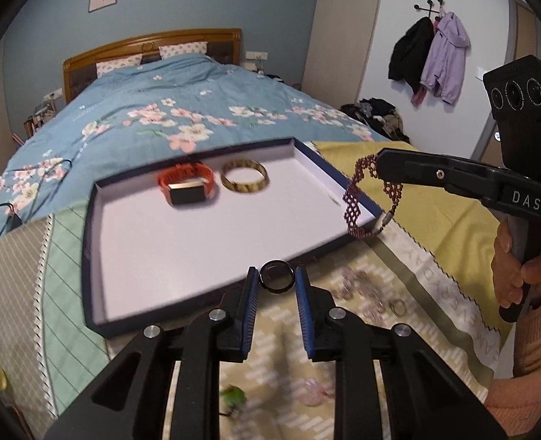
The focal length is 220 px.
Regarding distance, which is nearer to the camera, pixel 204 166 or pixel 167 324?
pixel 167 324

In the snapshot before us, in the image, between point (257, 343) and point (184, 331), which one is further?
point (257, 343)

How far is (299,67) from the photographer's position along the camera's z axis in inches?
85.60

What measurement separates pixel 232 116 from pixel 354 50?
68.57 inches

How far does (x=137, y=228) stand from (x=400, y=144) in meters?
0.586

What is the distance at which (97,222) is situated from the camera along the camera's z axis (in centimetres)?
18.9

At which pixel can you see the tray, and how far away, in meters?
(96,237), 0.176 meters

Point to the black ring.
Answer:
(276,281)

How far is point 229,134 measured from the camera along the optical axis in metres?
0.529

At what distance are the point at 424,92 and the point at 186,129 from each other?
5.409 ft

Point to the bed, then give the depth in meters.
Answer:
[189, 95], 0.833 meters

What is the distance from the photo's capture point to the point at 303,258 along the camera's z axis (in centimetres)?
17.9

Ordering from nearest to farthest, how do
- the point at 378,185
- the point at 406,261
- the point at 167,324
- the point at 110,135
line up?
the point at 167,324
the point at 406,261
the point at 378,185
the point at 110,135

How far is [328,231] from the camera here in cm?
23.3

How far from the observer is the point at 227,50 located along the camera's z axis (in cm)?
161.7

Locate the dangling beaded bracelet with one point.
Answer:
(359, 201)

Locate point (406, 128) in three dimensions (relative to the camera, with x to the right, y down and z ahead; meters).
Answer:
(1.094, -0.731, 1.393)

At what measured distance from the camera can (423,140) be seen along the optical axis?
1.296m

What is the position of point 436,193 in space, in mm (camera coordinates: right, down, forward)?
(322, -51, 331)

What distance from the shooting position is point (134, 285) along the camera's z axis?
0.522 feet

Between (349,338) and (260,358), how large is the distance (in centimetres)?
10.0
